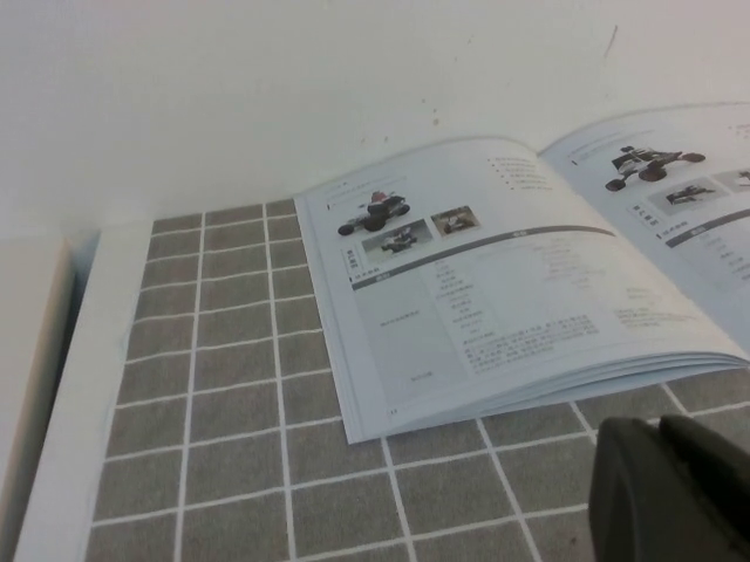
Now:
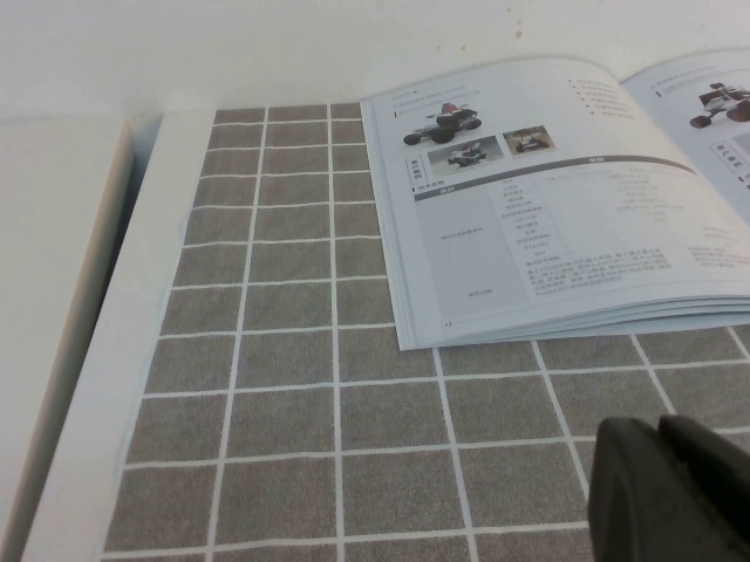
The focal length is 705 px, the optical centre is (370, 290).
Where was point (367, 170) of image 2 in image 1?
[305, 264]
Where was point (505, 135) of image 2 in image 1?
[433, 217]
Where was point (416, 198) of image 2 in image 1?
[354, 287]
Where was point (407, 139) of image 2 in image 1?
[341, 230]
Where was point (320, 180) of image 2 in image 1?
[260, 280]
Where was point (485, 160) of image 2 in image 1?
[417, 244]
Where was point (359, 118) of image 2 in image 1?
[294, 214]
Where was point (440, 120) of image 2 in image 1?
[370, 208]
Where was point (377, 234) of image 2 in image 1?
[319, 327]
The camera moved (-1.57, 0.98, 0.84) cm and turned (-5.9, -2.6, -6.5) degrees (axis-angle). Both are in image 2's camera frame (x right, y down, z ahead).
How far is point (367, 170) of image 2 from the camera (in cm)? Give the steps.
In image 1: (305, 264)
Lens distortion: small
With the camera's turn undone = (305, 264) rotated by (5.9, 2.6, 6.5) degrees = (344, 186)
Shift in x = 344 - 367 = -23 px
Pixels from centre = 344 - 370 = -26 px
Depth = (focal length * move right - pixels from centre * move ahead) / shift = (705 * (-1.57) - (-26) * 0.84) / (-23) = (-1106.85 - (-21.84)) / (-23) = -1085.01 / (-23) = 47.2 cm
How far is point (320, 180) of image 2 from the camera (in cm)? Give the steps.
In image 1: (260, 280)
Lens distortion: small
With the camera's turn undone = (260, 280) rotated by (5.9, 2.6, 6.5) degrees = (298, 197)
Shift in x = 298 - 320 = -22 px
Pixels from centre = 298 - 370 = -72 px
Depth = (focal length * move right - pixels from centre * move ahead) / shift = (705 * (-1.57) - (-72) * 0.84) / (-22) = (-1106.85 - (-60.48)) / (-22) = -1046.37 / (-22) = 47.6 cm
